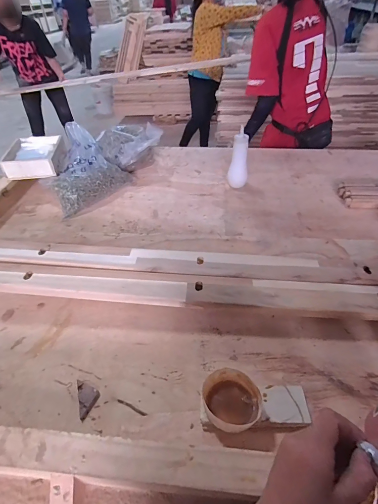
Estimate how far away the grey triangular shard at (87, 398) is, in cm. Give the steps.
Endpoints: (80, 380), (82, 421)
Physical span ≈ 7.0 cm
Span in pixels = √((82 − 80)² + (421 − 380)²) = 41 px
Focal length ≈ 280 px
Distance = focal length × physical span ÷ span in pixels = 280 × 7.0 ÷ 41 = 47.8 cm
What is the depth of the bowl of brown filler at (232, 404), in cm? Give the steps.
Endpoints: (231, 368), (231, 433)
Physical span ≈ 10.2 cm
Span in pixels = 433 − 368 = 65 px
Distance = focal length × physical span ÷ span in pixels = 280 × 10.2 ÷ 65 = 43.9 cm
